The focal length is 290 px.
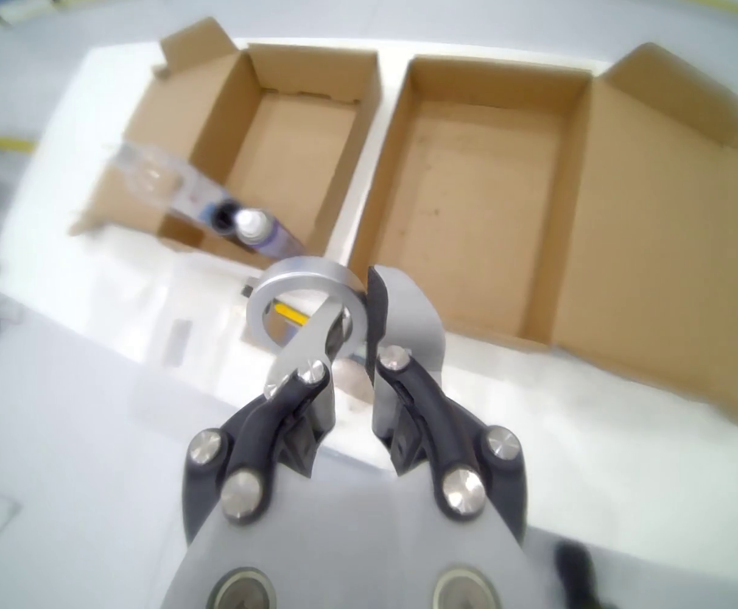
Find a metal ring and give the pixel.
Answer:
(299, 270)

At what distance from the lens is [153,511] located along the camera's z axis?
0.407 metres

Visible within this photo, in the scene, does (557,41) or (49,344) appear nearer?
(557,41)

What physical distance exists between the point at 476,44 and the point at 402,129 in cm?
22.6

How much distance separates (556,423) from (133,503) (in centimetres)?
59.2

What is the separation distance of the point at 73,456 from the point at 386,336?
25.66 inches

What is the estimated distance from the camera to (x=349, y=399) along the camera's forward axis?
0.363 meters

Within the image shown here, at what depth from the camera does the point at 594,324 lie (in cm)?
27.7

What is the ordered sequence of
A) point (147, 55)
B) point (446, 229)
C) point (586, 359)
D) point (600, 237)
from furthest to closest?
point (147, 55), point (446, 229), point (600, 237), point (586, 359)

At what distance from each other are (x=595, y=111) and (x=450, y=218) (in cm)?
19.0

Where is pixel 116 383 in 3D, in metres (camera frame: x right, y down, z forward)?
(-0.409, 0.129, 0.449)

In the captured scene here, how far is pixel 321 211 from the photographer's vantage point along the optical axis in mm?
342

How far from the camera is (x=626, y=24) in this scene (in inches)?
16.12

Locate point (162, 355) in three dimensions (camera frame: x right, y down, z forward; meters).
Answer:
(-0.241, 0.060, 0.328)

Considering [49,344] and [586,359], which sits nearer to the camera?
[586,359]

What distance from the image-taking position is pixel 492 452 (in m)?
0.070

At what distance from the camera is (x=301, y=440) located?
0.275ft

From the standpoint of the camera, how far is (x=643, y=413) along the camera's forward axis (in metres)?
0.307
